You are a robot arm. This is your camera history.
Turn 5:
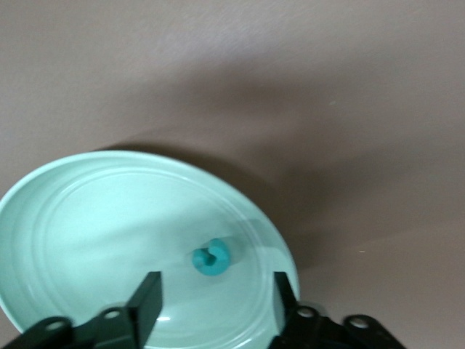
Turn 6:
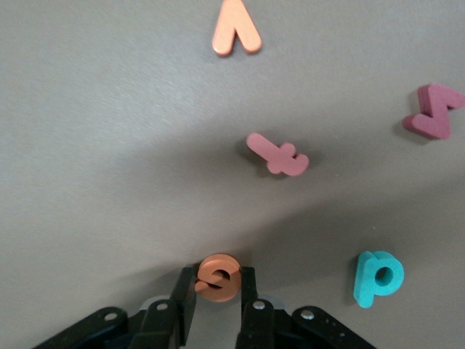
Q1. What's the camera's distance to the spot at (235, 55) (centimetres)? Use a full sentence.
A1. Seen from the camera, the spot at (235, 55) lies at a depth of 13.9 centimetres.

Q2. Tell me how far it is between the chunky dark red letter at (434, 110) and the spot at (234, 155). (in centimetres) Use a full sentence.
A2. The chunky dark red letter at (434, 110) and the spot at (234, 155) sit about 10.5 centimetres from each other.

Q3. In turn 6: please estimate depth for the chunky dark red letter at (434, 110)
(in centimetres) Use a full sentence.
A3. Relative to the camera, the chunky dark red letter at (434, 110) sits at a depth of 14.2 centimetres.

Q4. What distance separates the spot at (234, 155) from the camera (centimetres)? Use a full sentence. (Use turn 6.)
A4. The depth of the spot at (234, 155) is 14.8 centimetres.

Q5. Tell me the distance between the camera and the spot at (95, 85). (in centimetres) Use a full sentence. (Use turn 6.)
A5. The spot at (95, 85) sits 13.9 centimetres from the camera.

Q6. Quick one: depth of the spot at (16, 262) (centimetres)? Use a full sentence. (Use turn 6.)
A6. The spot at (16, 262) sits 15.4 centimetres from the camera.

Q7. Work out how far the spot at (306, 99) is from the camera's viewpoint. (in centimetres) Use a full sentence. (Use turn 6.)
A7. The depth at the spot at (306, 99) is 14.5 centimetres.

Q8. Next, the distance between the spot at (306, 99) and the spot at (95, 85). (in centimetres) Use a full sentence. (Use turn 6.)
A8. The Euclidean distance from the spot at (306, 99) to the spot at (95, 85) measures 10.6 centimetres.

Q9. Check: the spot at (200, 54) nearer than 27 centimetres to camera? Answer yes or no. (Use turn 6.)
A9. Yes

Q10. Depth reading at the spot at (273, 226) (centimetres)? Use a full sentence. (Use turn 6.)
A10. The depth at the spot at (273, 226) is 15.6 centimetres.

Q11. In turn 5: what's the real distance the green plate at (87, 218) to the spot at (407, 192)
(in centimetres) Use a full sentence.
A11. Between the green plate at (87, 218) and the spot at (407, 192), the distance is 20.0 centimetres.

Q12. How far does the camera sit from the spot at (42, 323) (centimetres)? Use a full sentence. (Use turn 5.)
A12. The spot at (42, 323) is at a depth of 10.3 centimetres.

